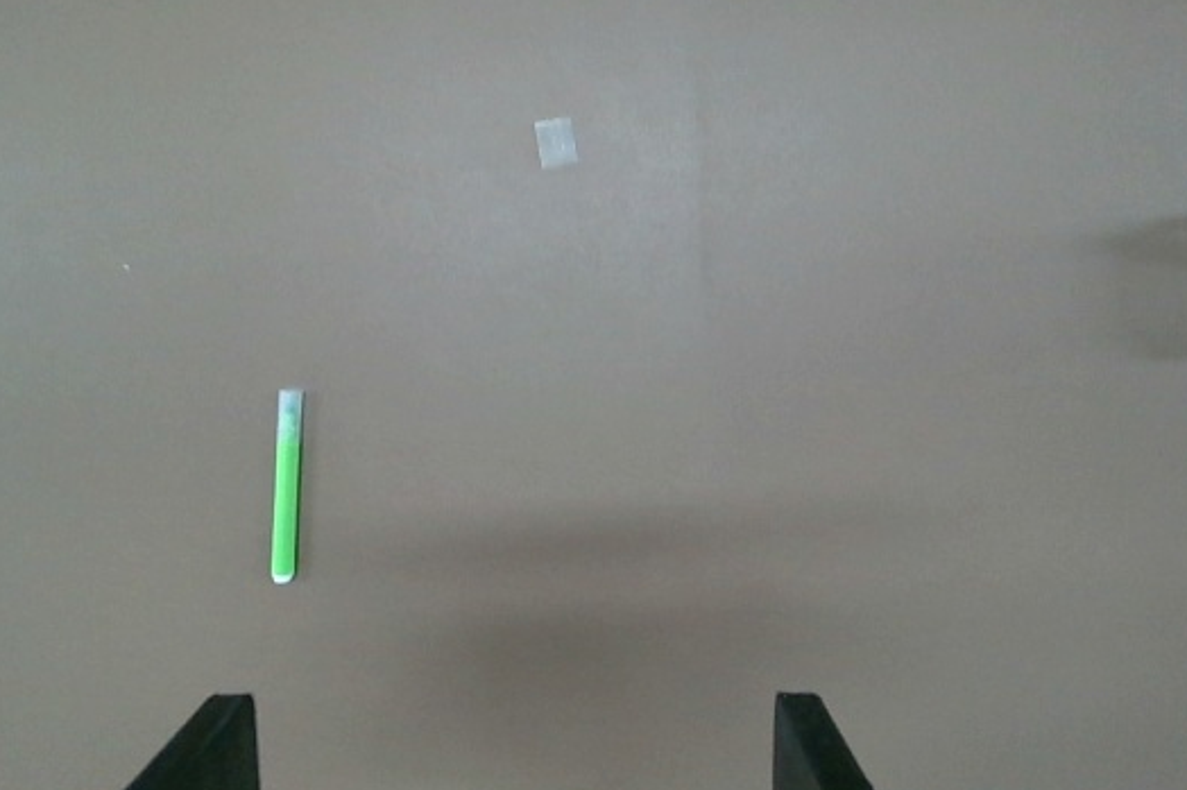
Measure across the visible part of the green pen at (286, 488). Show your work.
Physical size: about 13.2 cm
Edges: (283, 583), (291, 390)
Size in pixels = sqrt((291 - 283)^2 + (583 - 390)^2) = 193 px
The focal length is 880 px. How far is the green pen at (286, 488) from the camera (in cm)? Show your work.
Distance = focal length * physical size / size in pixels = 880 * 13.2 / 193 = 60.2 cm
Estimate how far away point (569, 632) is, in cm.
60.0
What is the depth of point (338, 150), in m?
0.574
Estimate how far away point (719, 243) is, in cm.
56.9
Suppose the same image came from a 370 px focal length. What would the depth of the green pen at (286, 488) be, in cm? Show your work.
Distance = focal length * physical size / size in pixels = 370 * 13.2 / 193 = 25.3 cm
